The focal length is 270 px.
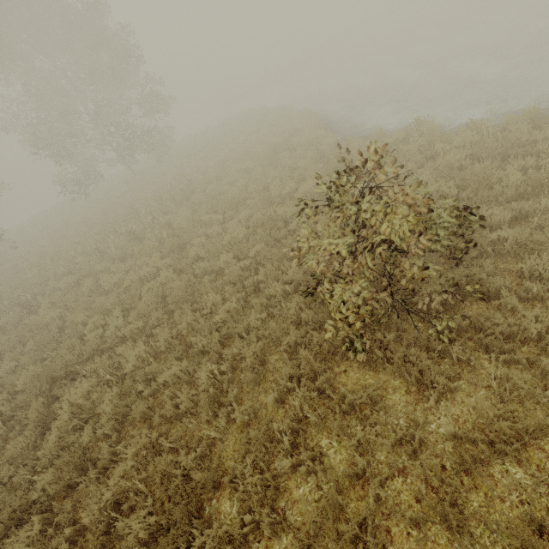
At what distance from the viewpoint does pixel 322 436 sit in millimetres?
3869

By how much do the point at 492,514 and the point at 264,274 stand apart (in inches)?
206

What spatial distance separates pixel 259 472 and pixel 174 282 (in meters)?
5.10

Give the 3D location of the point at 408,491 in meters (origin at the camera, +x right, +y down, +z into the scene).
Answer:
(1.52, 2.46, 3.11)

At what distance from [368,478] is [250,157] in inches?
570

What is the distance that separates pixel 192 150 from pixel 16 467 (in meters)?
22.3

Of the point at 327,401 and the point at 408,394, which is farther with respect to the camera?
the point at 327,401

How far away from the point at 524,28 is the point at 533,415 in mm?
22343

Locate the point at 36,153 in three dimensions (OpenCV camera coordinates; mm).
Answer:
(-16287, -8246, 18781)

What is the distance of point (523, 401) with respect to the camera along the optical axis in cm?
330

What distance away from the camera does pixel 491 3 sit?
25656 millimetres

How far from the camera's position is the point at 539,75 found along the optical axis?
33.3 ft

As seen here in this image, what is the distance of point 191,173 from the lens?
55.8 feet

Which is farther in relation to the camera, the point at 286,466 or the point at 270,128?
the point at 270,128

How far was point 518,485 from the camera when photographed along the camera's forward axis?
274cm

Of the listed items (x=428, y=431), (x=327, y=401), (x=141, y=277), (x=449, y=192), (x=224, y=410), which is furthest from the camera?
(x=141, y=277)

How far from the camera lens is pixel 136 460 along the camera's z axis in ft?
14.1

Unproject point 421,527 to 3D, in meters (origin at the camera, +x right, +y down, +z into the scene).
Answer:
(1.54, 2.65, 2.87)

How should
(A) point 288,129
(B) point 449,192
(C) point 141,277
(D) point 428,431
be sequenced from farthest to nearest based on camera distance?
(A) point 288,129
(C) point 141,277
(B) point 449,192
(D) point 428,431

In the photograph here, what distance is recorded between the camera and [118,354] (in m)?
6.94

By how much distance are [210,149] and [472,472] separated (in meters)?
21.9

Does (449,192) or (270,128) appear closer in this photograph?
(449,192)

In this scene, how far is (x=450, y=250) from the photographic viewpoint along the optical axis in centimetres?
430
